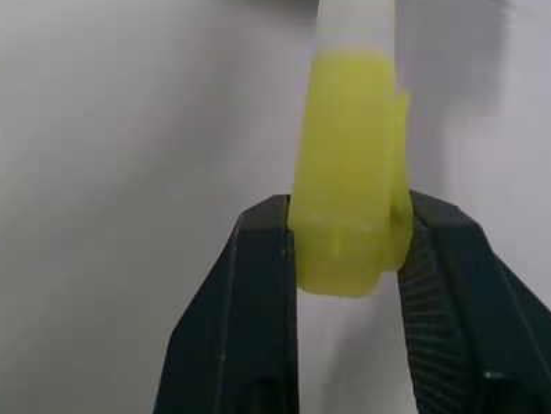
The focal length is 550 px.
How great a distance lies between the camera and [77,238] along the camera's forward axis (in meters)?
0.14

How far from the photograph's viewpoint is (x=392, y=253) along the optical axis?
0.08 metres

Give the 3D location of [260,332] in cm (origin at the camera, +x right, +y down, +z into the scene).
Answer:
(-0.2, 1.4, 6.4)

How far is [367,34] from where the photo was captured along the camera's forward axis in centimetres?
9.8

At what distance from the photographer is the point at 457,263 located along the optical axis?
0.07m

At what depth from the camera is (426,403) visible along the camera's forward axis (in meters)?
0.07

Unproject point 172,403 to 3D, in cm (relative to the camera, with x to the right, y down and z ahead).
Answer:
(-1.1, 2.1, 6.0)

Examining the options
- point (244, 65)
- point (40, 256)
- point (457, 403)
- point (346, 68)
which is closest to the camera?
point (457, 403)

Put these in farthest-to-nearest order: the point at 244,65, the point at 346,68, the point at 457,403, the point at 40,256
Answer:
the point at 244,65
the point at 40,256
the point at 346,68
the point at 457,403

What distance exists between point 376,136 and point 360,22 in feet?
0.09

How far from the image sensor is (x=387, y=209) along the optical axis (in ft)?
0.27

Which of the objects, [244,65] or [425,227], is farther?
[244,65]

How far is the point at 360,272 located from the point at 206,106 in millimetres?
114

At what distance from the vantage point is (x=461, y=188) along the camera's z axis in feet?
0.59

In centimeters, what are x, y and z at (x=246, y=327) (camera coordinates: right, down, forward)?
(-0.3, 1.4, 6.4)

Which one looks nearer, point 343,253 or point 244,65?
point 343,253

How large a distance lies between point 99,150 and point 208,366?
0.12 m

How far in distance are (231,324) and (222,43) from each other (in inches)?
6.08

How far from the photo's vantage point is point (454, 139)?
19.6 cm

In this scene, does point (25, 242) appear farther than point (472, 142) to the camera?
No

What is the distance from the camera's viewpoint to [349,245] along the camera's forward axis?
3.13 inches

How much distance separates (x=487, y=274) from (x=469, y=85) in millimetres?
171
